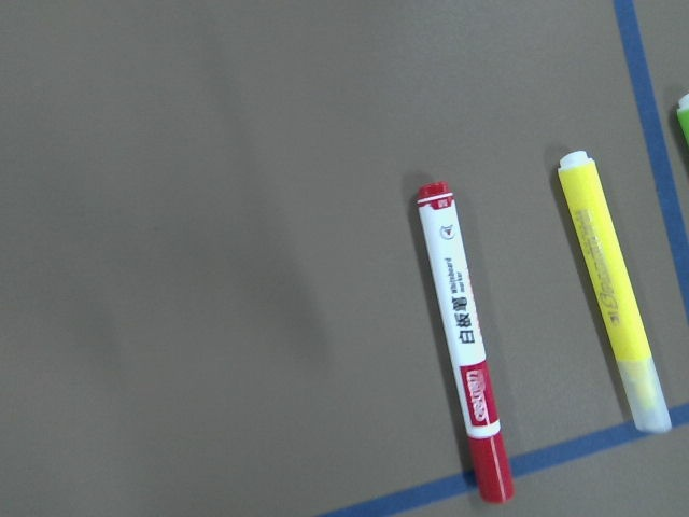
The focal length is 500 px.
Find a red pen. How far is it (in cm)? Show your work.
Pixel: (444, 242)
Edges: (449, 346), (481, 340)
Apparent size = √((481 - 449)² + (346 - 340)²) = 33 px
True size ≈ 1.4 cm
Depth = focal length · true size / apparent size = 500 · 1.4 / 33 = 21.2 cm
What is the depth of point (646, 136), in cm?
23.8
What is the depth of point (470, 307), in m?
0.22
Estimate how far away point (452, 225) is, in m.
0.22
